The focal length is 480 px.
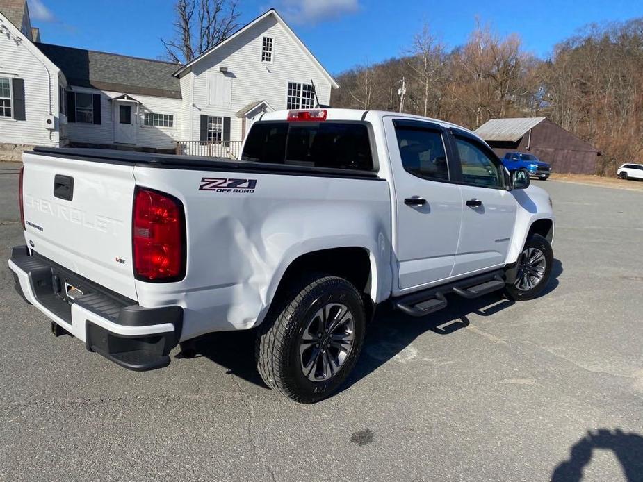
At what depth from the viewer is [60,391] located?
10.7 feet

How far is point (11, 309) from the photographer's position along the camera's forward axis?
4.65 m

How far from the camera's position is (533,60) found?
194ft

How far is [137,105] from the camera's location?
89.5 ft

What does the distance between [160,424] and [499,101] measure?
207ft

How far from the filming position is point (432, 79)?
171 feet

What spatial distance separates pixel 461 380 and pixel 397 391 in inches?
23.3

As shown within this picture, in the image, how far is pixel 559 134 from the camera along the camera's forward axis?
46.9 meters

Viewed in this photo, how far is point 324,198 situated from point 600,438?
7.79ft

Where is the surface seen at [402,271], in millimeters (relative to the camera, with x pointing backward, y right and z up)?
(-3918, 652, -250)

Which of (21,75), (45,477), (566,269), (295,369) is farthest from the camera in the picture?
(21,75)

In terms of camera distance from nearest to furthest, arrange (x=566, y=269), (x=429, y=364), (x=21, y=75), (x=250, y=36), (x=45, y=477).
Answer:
1. (x=45, y=477)
2. (x=429, y=364)
3. (x=566, y=269)
4. (x=21, y=75)
5. (x=250, y=36)

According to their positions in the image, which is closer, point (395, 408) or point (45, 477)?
point (45, 477)

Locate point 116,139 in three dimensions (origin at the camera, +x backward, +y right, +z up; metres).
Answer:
(-27.00, -11.42, 5.67)

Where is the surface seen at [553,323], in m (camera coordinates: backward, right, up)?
(-5.25, 2.51, -0.90)

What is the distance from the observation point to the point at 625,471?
9.19 ft

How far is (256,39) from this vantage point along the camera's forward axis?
27953mm

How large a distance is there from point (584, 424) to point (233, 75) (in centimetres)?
2758

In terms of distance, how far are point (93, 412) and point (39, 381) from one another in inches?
24.4

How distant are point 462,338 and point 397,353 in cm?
83

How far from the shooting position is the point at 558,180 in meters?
37.3

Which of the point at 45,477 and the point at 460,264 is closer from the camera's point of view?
the point at 45,477
